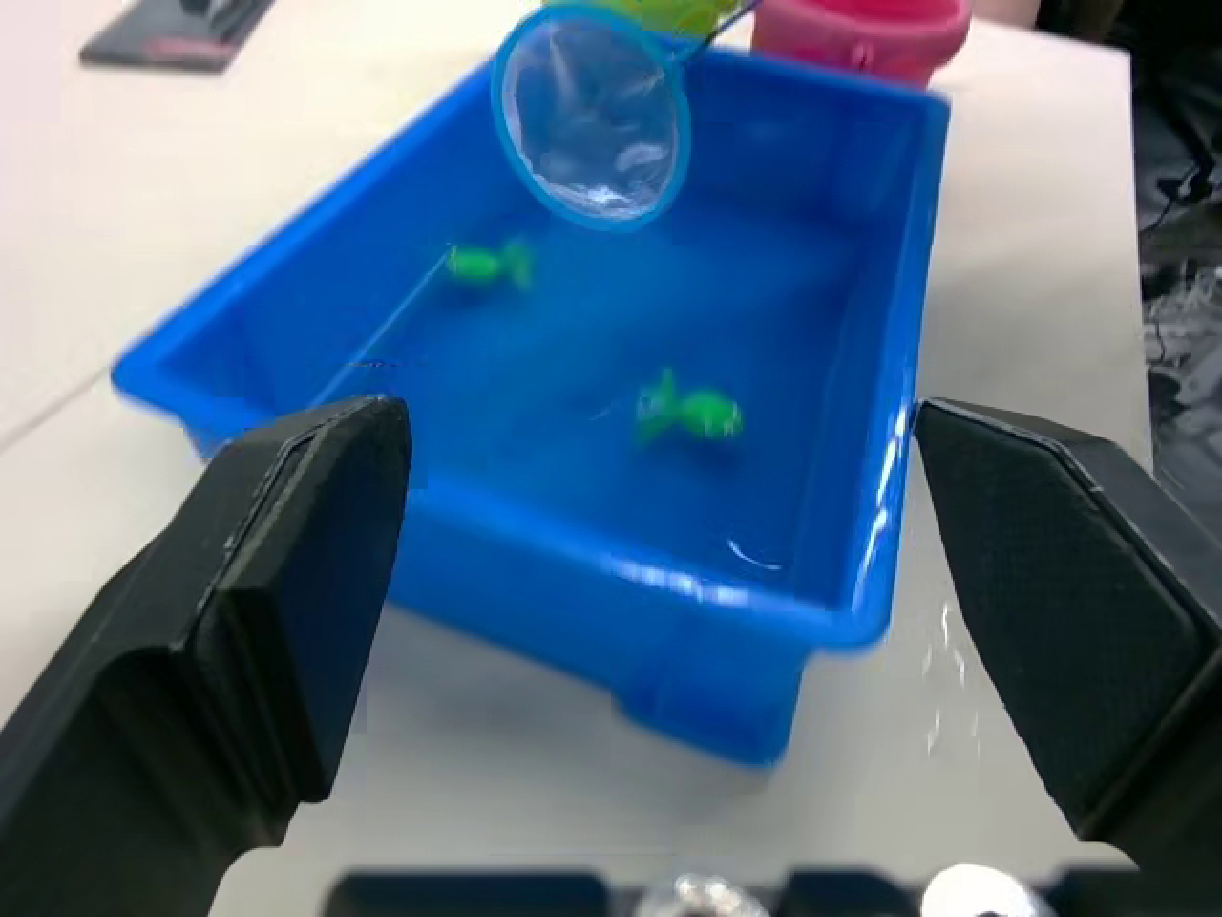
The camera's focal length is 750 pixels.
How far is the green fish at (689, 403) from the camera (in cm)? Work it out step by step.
True size ≈ 3.6 cm
Edge pixels: (638, 405), (735, 403)
Apparent size = sqrt((735 - 638)^2 + (405 - 403)^2) = 97 px
Distance = focal length * true size / apparent size = 750 * 3.6 / 97 = 27.8 cm
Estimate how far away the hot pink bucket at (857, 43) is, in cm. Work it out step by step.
True size ≈ 11.1 cm
Edge pixels: (753, 43), (963, 43)
Apparent size = 963 - 753 = 210 px
Distance = focal length * true size / apparent size = 750 * 11.1 / 210 = 39.6 cm
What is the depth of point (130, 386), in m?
0.19
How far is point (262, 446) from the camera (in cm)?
7.2
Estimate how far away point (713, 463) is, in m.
0.26
